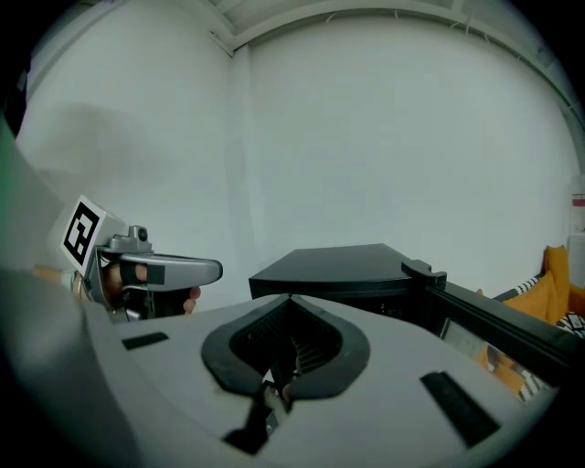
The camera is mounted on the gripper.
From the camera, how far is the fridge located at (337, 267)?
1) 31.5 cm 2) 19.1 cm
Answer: 1
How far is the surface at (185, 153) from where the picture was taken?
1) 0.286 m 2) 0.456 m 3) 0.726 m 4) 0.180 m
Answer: 2
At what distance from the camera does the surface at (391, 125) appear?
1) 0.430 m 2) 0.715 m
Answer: 1
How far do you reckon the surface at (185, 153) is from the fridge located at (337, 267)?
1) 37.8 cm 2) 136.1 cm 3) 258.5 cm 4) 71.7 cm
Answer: 4
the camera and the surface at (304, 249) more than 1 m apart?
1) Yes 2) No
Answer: 2
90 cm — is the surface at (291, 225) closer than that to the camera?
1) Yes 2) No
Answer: 1
